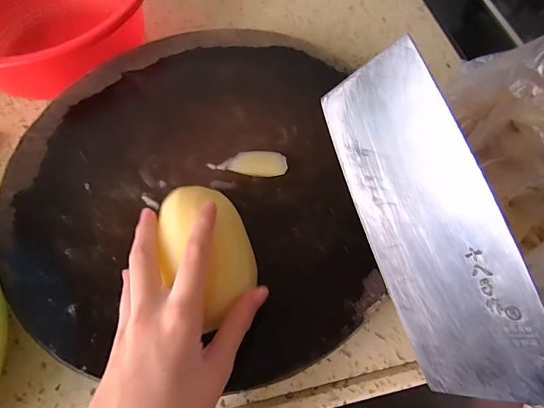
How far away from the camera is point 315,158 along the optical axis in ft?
1.018

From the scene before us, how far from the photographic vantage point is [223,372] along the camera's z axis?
0.700 ft

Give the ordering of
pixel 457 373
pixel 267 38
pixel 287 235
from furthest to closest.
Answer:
pixel 267 38 > pixel 287 235 > pixel 457 373

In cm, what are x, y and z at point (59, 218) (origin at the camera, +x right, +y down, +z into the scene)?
(-16.1, 1.1, 30.0)

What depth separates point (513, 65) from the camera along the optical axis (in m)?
0.274

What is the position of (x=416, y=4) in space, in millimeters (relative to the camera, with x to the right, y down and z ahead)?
(186, -256, 471)

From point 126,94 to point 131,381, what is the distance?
0.868 feet

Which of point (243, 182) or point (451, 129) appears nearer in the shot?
point (451, 129)

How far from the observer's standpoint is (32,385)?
0.282 m

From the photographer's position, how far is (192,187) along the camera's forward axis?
27.5cm

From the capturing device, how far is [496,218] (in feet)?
0.602

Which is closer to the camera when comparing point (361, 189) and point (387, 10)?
point (361, 189)

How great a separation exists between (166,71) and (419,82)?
10.25 inches

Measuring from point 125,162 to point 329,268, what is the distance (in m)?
0.190

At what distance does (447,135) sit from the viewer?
19.2 centimetres

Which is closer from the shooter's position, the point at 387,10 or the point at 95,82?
the point at 95,82

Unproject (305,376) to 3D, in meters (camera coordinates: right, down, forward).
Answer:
(0.025, 0.125, 0.271)

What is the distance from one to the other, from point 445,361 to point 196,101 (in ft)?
0.962

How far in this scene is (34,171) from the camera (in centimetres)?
32.1

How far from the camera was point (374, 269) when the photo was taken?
0.262m

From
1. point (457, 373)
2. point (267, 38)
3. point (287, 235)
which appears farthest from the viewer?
point (267, 38)

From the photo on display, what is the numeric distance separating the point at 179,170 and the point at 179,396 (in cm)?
18.1

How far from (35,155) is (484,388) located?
1.229ft
